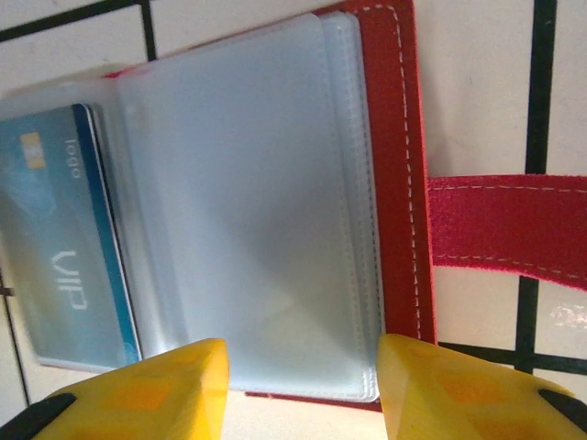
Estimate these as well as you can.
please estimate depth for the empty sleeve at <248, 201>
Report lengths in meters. 0.094
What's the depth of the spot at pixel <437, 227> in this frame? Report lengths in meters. 0.086
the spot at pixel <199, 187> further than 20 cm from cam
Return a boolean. False
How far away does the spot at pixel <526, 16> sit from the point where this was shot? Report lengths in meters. 0.073
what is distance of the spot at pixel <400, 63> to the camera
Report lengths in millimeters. 78
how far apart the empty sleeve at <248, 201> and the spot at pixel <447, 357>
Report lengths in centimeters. 5.8
